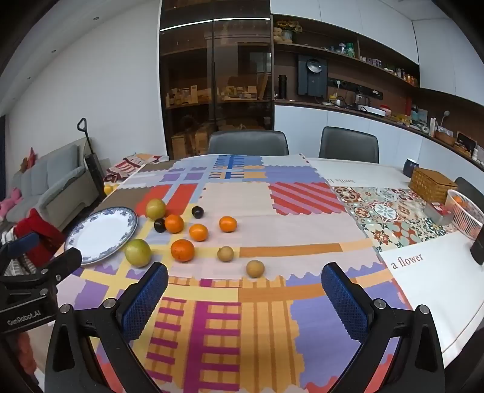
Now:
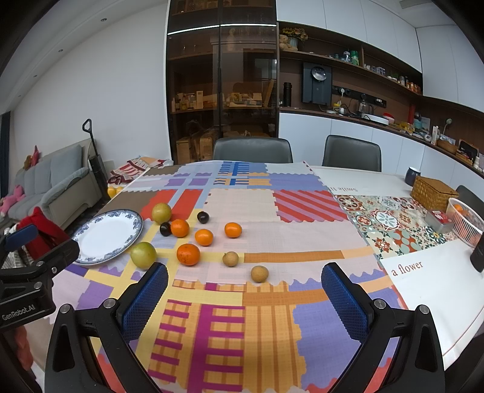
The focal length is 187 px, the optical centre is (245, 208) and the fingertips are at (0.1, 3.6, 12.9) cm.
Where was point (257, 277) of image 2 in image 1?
[253, 272]
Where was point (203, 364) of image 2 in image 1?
[199, 363]
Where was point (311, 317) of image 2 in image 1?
[308, 313]
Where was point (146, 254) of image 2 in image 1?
[139, 251]
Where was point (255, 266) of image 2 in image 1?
[251, 261]
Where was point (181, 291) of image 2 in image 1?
[175, 288]
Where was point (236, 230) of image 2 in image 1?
[231, 224]
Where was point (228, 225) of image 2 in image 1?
[223, 219]
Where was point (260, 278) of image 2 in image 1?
[256, 273]
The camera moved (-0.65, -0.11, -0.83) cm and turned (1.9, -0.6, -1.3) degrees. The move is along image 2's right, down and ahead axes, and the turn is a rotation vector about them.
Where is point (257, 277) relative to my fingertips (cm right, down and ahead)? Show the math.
In image 1: (253, 272)
Lens distortion: small
Corrected for the turn = (253, 272) rotated by (-1.9, 0.6, 1.3) degrees = (254, 279)
Shift in x = 254 - 257 = -3 px, too small to triangulate
Depth ~ 27.2 cm
Right of the camera ~ 1.9 cm
Down from the camera ~ 10.6 cm
Offset = (right, down, depth) - fingertips = (1.9, 10.6, 27.2) - (0.1, 3.6, 12.9) = (1.8, 7.0, 14.3) cm
Would the fingertips close on that exact spot? no
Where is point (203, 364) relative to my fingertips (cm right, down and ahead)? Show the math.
In image 1: (199, 363)
Lens distortion: too large to triangulate
Depth ~ 16.2 cm
Right of the camera ~ -5.0 cm
Down from the camera ~ 18.8 cm
Offset = (right, down, depth) - fingertips = (-5.0, 18.8, 16.2) - (0.1, 3.6, 12.9) = (-5.1, 15.2, 3.3) cm
Would the fingertips close on that exact spot? no
